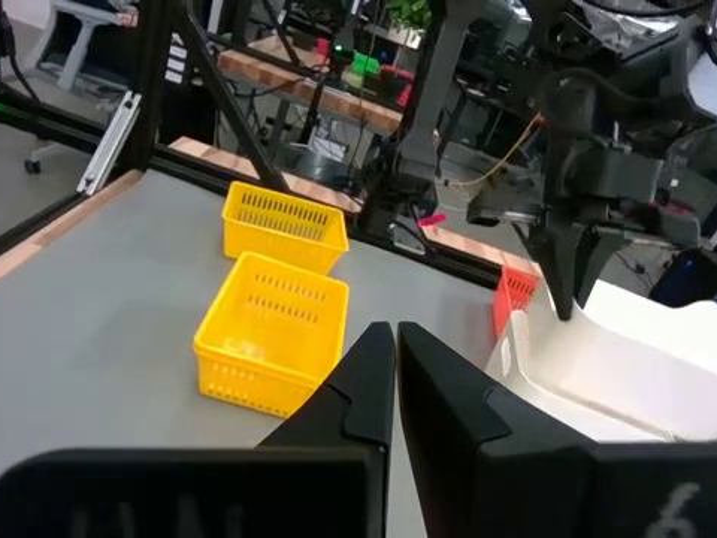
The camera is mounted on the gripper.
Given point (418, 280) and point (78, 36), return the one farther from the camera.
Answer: point (78, 36)
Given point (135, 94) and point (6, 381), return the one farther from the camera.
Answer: point (135, 94)
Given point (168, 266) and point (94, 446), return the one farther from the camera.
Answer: point (168, 266)
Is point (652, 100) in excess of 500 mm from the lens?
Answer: no
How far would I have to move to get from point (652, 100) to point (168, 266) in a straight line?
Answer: 466 mm
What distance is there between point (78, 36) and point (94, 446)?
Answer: 1894 mm
